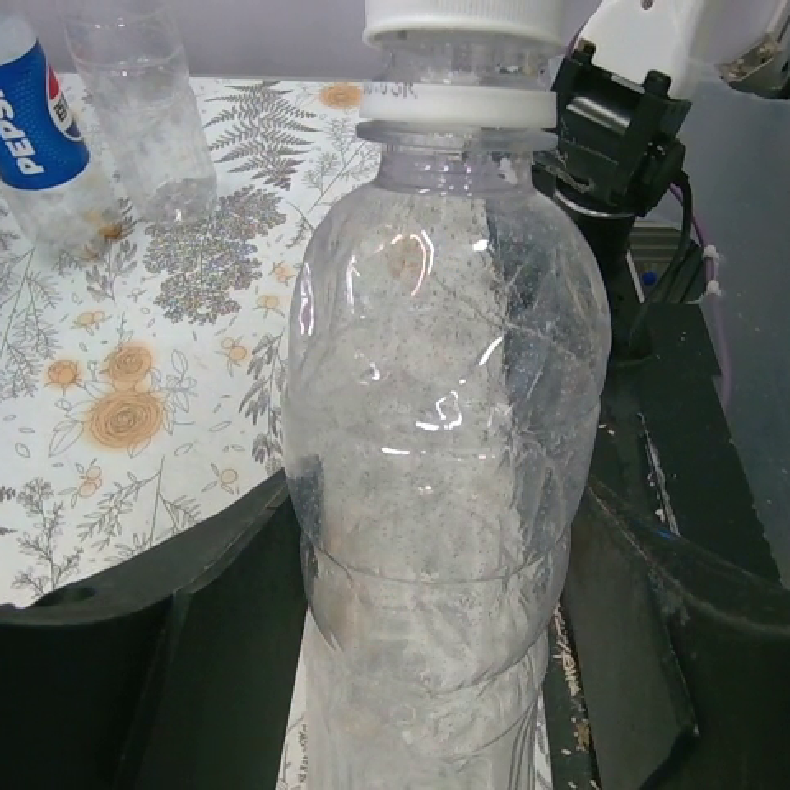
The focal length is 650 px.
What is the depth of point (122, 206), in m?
0.49
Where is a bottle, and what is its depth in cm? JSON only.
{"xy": [450, 329], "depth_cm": 9.4}
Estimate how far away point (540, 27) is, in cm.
8.7
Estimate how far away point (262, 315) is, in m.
0.44
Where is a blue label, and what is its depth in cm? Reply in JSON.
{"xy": [18, 116], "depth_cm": 36.1}
